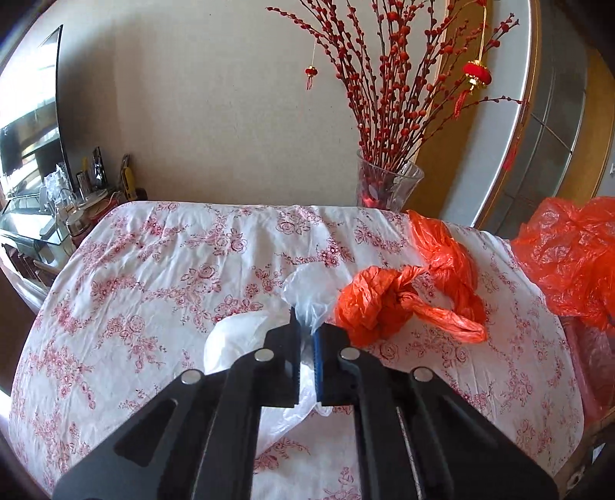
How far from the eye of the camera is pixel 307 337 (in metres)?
0.10

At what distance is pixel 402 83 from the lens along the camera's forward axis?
23.8cm

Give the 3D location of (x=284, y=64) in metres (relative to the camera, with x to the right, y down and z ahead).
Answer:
(-0.057, -0.497, 0.481)

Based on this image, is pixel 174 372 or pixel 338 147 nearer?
pixel 174 372

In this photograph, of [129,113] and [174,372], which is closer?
[174,372]

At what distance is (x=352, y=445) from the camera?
0.368ft

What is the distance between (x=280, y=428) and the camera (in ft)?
0.38

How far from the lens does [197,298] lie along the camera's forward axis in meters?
0.18

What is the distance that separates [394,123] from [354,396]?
1.216 ft

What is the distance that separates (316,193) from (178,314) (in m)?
0.65

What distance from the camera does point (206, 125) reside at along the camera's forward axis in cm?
60.1

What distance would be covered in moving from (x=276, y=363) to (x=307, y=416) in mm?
86

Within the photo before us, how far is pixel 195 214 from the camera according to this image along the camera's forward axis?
260mm

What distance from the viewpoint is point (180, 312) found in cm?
17.1

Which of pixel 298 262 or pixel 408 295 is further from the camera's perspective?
pixel 298 262

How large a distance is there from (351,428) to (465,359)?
12.6 cm

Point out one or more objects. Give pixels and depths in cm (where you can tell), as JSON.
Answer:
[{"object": "flowered tablecloth", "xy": [154, 277], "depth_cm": 19.1}, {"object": "thin white plastic bag", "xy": [308, 289]}, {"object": "knotted orange bag", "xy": [384, 304], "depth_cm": 16.4}, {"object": "TV", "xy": [31, 127]}]

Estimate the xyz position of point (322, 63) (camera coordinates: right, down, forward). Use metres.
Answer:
(0.044, -0.492, 0.474)
